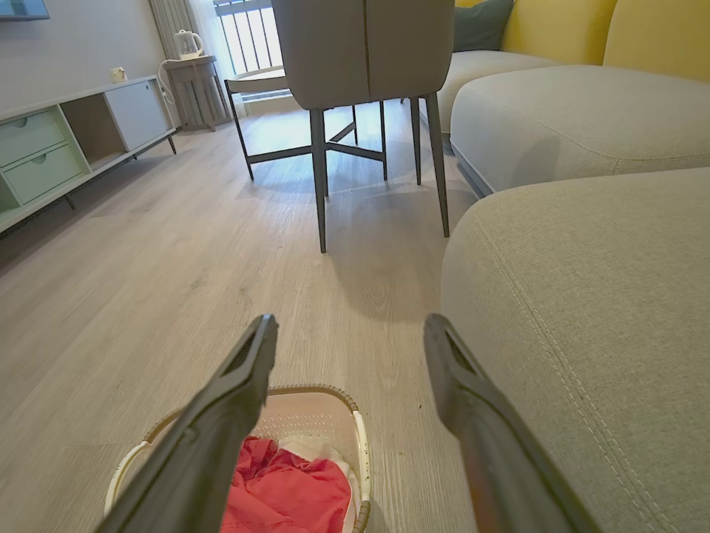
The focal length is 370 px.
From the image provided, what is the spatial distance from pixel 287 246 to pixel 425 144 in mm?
1018

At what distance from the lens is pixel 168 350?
2.748 feet

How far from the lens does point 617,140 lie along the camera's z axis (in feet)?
2.023

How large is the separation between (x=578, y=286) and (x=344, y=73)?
780mm

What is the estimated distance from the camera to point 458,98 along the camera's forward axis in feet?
4.808

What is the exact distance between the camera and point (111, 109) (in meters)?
1.848

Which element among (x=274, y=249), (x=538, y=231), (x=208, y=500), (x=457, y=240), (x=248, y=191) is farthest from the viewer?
(x=248, y=191)

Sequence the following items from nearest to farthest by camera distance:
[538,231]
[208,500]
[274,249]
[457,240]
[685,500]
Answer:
[208,500] < [685,500] < [538,231] < [457,240] < [274,249]

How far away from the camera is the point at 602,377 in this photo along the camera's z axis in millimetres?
258

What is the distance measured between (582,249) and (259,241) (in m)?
1.051

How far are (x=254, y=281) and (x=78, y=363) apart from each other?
18.37 inches

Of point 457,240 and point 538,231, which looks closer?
point 538,231

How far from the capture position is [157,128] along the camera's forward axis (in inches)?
89.64

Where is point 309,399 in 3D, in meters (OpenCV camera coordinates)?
(-0.066, 0.189, 0.512)

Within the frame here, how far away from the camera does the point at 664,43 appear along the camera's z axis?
1.268 meters

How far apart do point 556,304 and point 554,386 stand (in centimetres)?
7.7

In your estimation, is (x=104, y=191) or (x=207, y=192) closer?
(x=207, y=192)

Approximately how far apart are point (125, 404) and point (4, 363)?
45.8 cm

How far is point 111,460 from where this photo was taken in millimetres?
611

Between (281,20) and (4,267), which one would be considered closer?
(281,20)

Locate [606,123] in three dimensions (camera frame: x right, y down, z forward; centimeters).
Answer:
(47.0, -26.8, 67.0)

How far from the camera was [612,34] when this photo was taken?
1528 mm

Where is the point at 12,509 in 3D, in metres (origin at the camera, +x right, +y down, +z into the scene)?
(-0.572, 0.407, 0.554)
